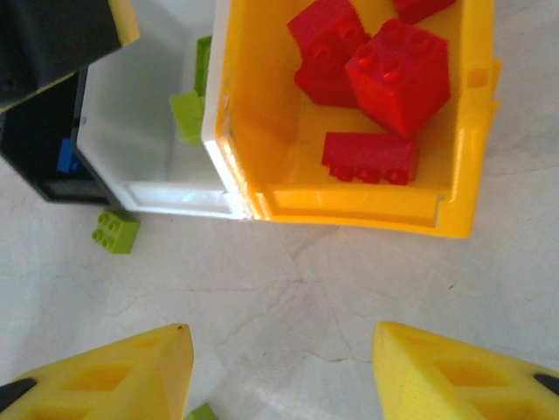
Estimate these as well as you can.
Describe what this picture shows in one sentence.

Yellow gripper fingers reach over a pale surface near black, white and yellow-orange bins holding toy building bricks, with some green bricks lying outside the bins.

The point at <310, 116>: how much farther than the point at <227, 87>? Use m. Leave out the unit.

0.059

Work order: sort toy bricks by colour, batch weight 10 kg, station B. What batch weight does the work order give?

The work order gives a batch weight of 10 kg.

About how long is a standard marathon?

About 42 kilometres

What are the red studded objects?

Toy building bricks

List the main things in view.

Bins, toy bricks, yellow gripper fingers, pale surface

